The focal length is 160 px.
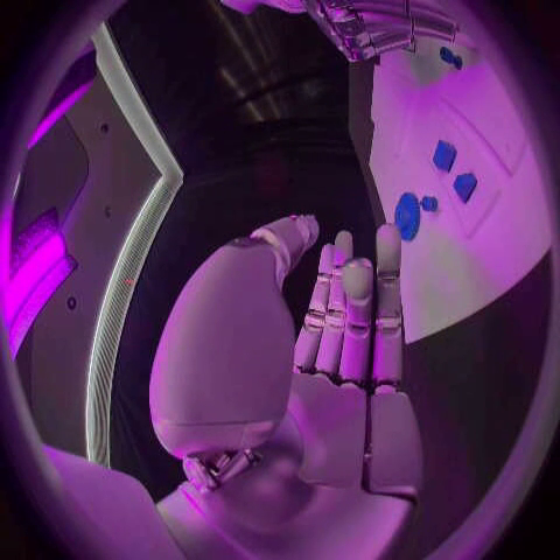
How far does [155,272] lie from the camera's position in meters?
1.073

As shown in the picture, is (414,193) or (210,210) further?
(210,210)

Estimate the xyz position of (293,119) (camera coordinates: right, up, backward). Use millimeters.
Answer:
(81, 921, -919)

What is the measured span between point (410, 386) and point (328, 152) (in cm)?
113.6

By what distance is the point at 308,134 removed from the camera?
973 mm

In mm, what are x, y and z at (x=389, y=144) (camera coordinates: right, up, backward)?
(204, 208, -219)

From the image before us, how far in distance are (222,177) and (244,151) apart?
26.9 cm

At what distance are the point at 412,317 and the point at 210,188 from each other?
55.83 inches

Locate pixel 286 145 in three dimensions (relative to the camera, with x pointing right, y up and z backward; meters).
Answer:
(0.033, 0.836, -1.066)

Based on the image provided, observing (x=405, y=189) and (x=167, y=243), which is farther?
(x=167, y=243)

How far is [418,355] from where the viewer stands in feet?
0.572

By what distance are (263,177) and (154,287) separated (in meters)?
1.075

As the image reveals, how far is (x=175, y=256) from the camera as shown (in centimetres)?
104.8

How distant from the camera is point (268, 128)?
1.004 m

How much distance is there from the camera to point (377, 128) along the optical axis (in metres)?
0.255

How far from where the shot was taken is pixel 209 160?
1.276m

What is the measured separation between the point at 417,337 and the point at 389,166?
0.253 metres

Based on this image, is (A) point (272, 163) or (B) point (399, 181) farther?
(A) point (272, 163)

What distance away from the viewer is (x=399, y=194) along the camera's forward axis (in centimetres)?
21.6

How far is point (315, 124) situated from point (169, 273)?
1371mm

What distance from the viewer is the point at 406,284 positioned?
219mm
